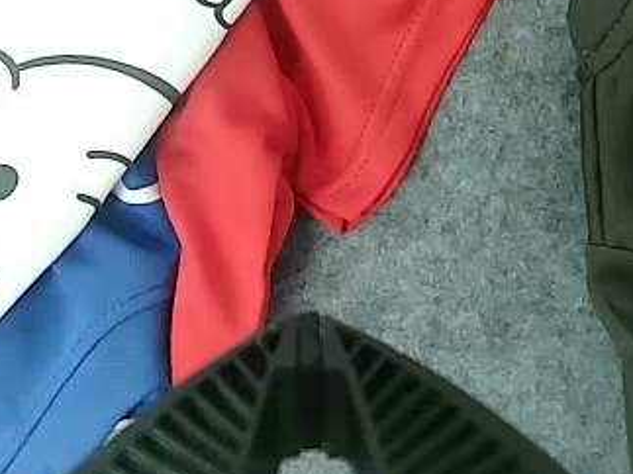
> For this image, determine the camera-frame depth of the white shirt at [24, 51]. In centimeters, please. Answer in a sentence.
The white shirt at [24, 51] has a depth from the camera of 25 cm.
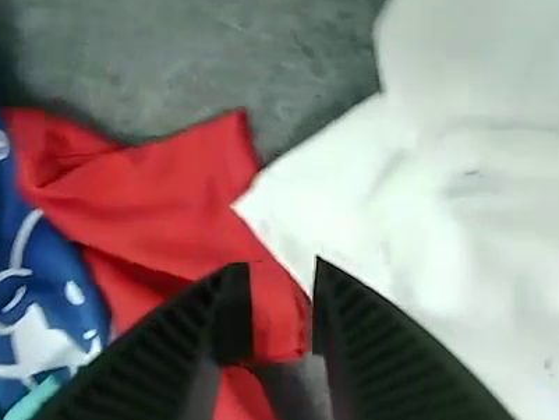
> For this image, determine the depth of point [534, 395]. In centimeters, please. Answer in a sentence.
Point [534, 395] has a depth from the camera of 21 cm.
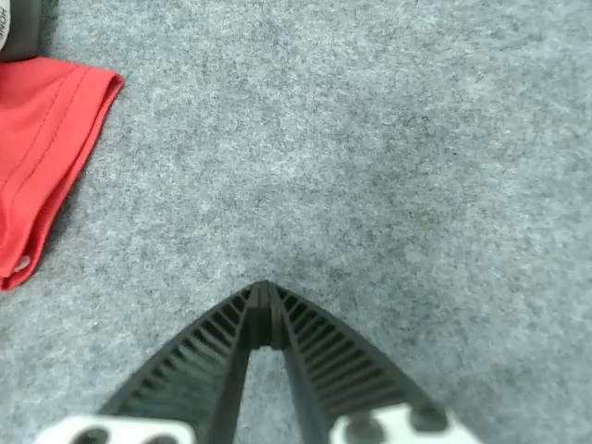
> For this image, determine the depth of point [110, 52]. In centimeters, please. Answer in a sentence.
Point [110, 52] has a depth from the camera of 19 cm.
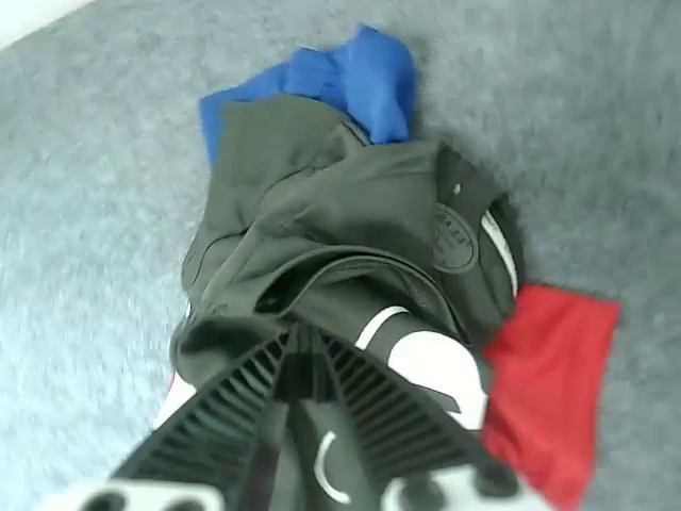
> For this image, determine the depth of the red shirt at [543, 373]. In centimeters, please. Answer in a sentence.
The red shirt at [543, 373] has a depth from the camera of 22 cm.
